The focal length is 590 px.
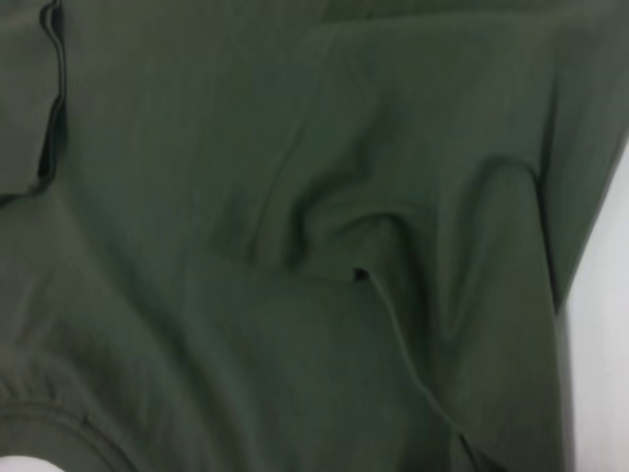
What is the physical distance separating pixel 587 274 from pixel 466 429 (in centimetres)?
6.5

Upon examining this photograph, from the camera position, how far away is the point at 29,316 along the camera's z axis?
0.33 metres

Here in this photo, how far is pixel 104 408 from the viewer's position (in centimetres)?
28.6

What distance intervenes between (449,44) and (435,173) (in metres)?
0.06

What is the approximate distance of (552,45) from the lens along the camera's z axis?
0.698ft

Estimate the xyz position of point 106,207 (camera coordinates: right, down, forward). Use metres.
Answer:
(-0.117, -0.016, 0.328)

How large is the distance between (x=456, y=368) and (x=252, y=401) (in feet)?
0.29

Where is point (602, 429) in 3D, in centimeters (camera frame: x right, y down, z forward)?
(8.7, 6.0, 18.6)

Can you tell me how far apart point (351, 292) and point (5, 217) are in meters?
0.25

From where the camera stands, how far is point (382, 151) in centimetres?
24.2

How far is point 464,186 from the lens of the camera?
0.678 feet

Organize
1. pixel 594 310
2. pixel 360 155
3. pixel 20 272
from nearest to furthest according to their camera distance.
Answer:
pixel 594 310 < pixel 360 155 < pixel 20 272

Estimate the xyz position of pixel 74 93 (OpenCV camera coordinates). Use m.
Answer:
(-0.155, -0.090, 0.378)

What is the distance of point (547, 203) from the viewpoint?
204 mm

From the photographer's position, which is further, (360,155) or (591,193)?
(360,155)

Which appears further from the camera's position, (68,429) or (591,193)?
(68,429)

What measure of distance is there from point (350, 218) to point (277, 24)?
112 mm

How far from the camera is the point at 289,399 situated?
0.24m

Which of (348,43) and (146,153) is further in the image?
(146,153)

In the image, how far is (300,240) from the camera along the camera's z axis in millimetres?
252

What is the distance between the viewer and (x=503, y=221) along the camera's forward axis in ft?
0.66

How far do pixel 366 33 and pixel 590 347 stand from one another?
0.514 ft

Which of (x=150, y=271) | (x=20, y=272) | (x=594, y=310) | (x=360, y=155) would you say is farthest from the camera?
(x=20, y=272)
